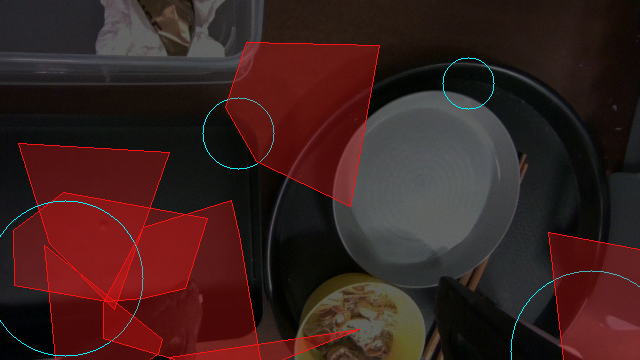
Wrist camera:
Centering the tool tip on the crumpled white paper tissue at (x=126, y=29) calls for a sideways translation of 15 centimetres to the left.
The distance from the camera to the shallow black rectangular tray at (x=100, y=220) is 27 centimetres.
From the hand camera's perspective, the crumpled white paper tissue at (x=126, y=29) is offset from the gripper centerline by 7 centimetres up.
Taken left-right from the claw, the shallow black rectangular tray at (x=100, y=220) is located 18 centimetres to the left.
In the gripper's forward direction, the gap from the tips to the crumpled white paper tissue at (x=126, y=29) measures 20 centimetres.
